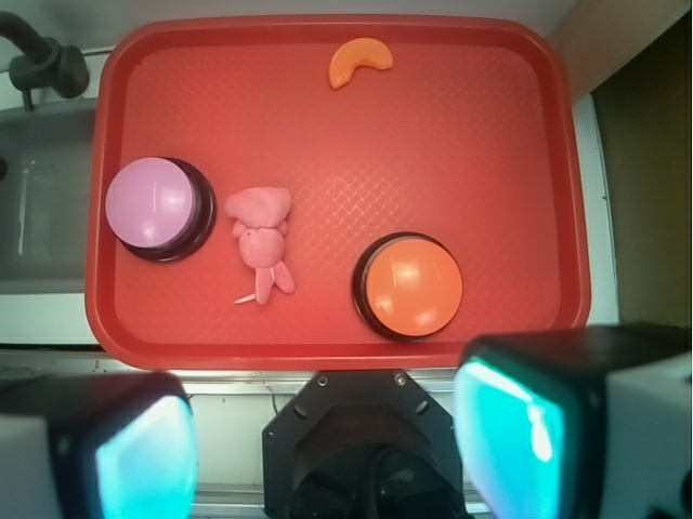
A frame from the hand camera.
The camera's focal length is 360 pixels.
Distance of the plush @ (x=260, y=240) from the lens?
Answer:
Approximately 27 cm.
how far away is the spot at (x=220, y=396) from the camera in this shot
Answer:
Approximately 29 cm.
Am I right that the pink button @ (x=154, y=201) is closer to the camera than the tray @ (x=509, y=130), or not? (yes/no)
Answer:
Yes.
